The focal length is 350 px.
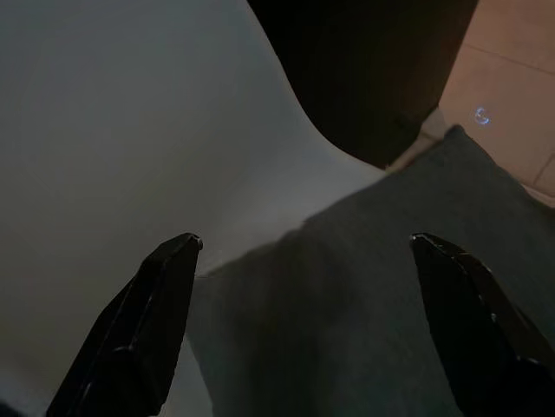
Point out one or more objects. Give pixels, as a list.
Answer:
- pillow (408, 295)

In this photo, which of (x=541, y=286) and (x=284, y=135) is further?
(x=284, y=135)

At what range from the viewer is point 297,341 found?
30.8 centimetres

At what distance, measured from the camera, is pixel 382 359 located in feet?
0.958

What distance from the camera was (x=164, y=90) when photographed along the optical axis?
289mm

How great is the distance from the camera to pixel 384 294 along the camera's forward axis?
31.5 centimetres

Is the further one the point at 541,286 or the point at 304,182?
the point at 304,182

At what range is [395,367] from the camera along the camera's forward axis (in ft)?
0.949

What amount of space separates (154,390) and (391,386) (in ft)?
0.855

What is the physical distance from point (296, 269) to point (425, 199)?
0.499 ft

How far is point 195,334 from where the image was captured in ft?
1.153

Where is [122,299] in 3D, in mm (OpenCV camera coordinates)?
(-34, 20, 76)

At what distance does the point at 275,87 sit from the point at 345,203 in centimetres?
14.6

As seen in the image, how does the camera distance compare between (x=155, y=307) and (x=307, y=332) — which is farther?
(x=307, y=332)

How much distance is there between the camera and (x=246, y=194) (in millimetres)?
402

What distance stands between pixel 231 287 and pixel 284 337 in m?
0.078

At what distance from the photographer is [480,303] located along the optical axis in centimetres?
7.5

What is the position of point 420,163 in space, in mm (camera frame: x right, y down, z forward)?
(158, -49, 401)
